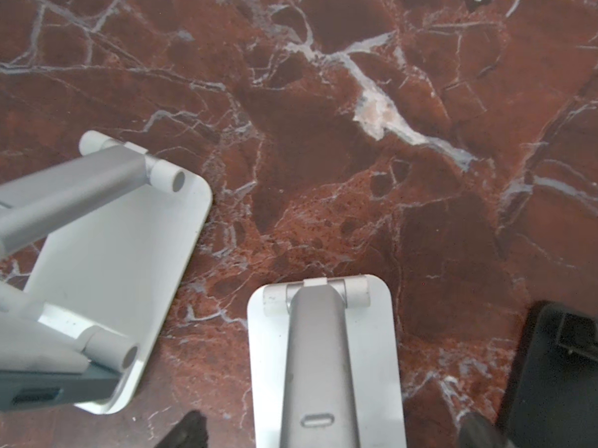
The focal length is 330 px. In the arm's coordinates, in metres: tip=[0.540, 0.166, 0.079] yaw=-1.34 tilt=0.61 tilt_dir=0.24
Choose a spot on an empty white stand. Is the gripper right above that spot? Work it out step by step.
Empty white stand: at (330, 347)
Going straight down, the gripper lands at: (332, 427)
Gap right in the picture ≈ -0.001 m
Gap up in the picture ≈ 0.019 m
Picture right, in the arm's axes = (cos(yaw), sin(yaw)) = (cos(-1.34), sin(-1.34)) = (0.229, -0.973)
Picture up, in the arm's axes = (-sin(yaw), cos(yaw)) = (0.973, 0.229)
Move = gap right × picture right + gap up × picture up = -0.001 × (0.229, -0.973) + 0.019 × (0.973, 0.229) = (0.018, 0.005) m
New position = tip + move = (0.540, 0.166) + (0.018, 0.005) = (0.558, 0.171) m
Length of the move = √(0.018² + 0.005²) = 0.019 m
Lined up (within 0.02 m)? 0.019 < 0.02, so yes
